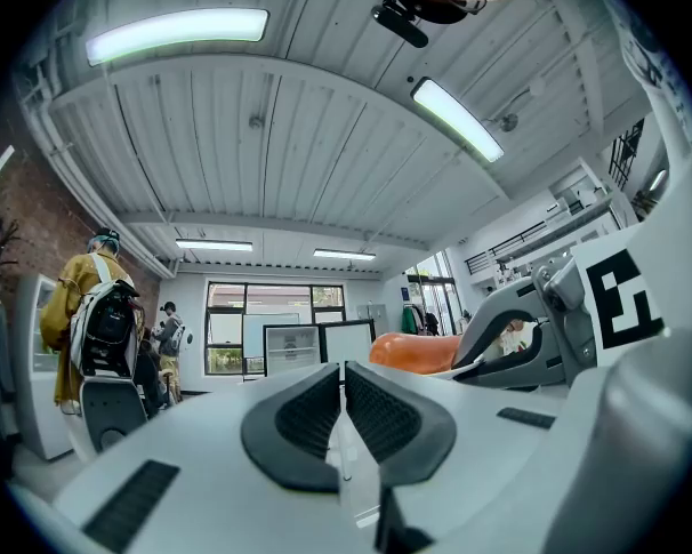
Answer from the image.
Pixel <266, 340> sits 3.5 ft from the camera.
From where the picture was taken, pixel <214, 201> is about 6.0 ft away.
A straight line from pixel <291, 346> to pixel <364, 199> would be 6.7 ft long.
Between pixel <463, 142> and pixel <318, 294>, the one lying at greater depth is pixel <318, 294>.
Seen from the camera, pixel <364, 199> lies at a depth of 7.5 ft.
